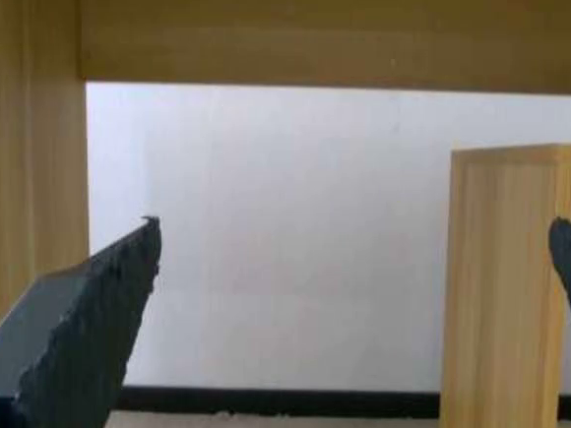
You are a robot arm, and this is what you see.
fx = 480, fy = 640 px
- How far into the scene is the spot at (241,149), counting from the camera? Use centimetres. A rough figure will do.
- 104 centimetres or so.
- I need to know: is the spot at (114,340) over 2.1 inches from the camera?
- yes
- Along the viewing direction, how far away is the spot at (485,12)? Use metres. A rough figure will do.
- The camera is 0.72 metres from the spot at (485,12).
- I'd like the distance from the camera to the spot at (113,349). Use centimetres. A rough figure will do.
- The spot at (113,349) sits about 11 centimetres away.
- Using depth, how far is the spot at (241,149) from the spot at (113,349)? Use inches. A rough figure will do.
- Best guess: 37 inches.
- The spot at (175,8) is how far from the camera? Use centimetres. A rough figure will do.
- Somewhere near 78 centimetres.
